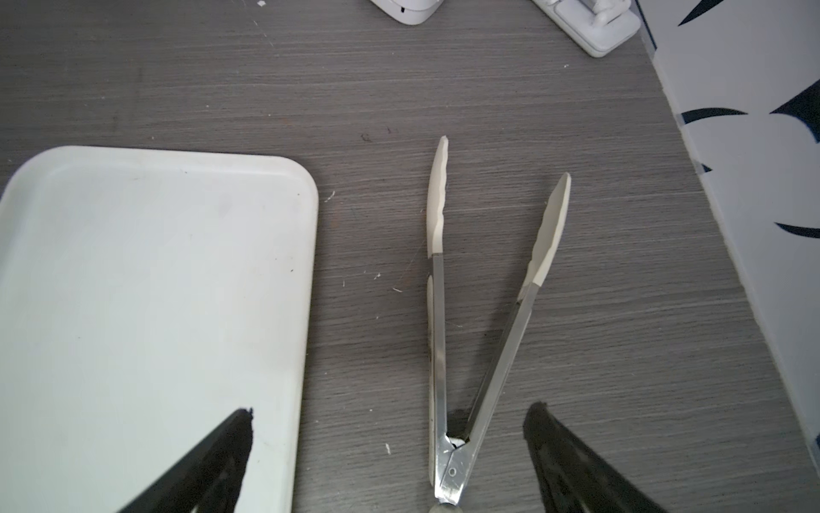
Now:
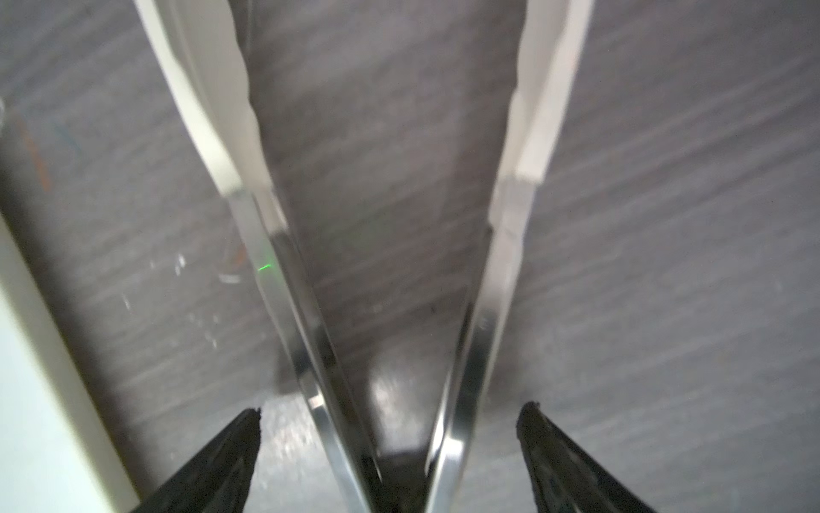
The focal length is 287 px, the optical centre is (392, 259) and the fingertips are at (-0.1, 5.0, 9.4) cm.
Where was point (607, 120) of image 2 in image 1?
[562, 282]
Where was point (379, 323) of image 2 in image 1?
[460, 333]
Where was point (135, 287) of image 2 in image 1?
[351, 278]
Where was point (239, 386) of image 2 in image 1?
[380, 344]
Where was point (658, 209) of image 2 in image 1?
[582, 323]
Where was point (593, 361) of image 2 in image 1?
[554, 387]
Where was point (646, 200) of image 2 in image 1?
[578, 318]
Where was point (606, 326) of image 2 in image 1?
[561, 370]
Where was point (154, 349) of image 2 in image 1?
[345, 310]
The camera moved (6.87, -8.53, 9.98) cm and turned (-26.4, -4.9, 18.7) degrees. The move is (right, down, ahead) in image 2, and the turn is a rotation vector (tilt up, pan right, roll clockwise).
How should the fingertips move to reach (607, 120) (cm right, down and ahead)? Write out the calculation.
In image 1: (562, 282)
Lens distortion: small, but non-square pixels can throw off triangulation
Depth by eye ≈ 8.6 cm
Right of the camera ≈ 6.5 cm
Down from the camera ≈ -3.9 cm
Offset = (right, down, depth) − fingertips = (6.5, -3.9, 8.6) − (-0.1, 5.0, 9.4) = (6.6, -8.9, -0.8) cm
Would the fingertips close on that exact spot? no
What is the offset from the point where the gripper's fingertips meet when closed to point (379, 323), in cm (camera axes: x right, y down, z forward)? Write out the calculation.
In image 1: (460, 333)
Lens distortion: small
Corrected for the turn = (460, 333) rotated by (26.4, 4.9, -18.7) degrees = (486, 170)
Parallax in y = 170 − 323 = -153 px
Pixels from centre = 170 − 259 = -89 px
Depth = (focal length × move down − pixels from centre × move ahead) ÷ parallax = (287 × (-8.53) − (-89) × 9.98) ÷ (-153) = (-2448.11 − (-888.22)) ÷ (-153) = -1559.89 ÷ (-153) = 10.2 cm
Right of the camera ≈ -0.4 cm
Down from the camera ≈ 2.1 cm
Offset = (right, down, depth) − fingertips = (-0.4, 2.1, 10.2) − (-0.1, 5.0, 9.4) = (-0.3, -2.9, 0.8) cm
Would the fingertips close on that exact spot? no
